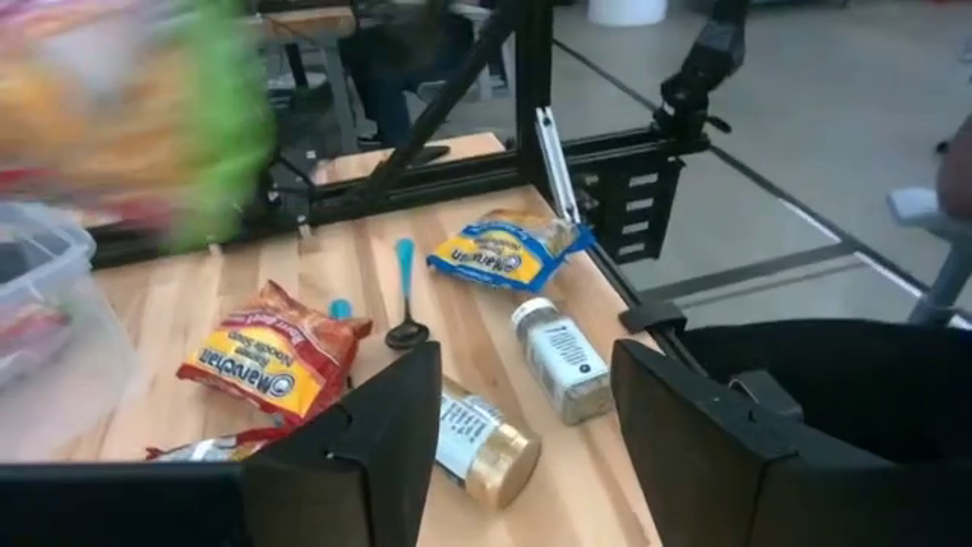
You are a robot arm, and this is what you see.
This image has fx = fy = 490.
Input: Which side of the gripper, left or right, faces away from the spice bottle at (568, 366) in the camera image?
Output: left
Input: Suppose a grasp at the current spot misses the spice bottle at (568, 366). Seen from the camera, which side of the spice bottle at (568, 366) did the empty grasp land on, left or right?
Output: left
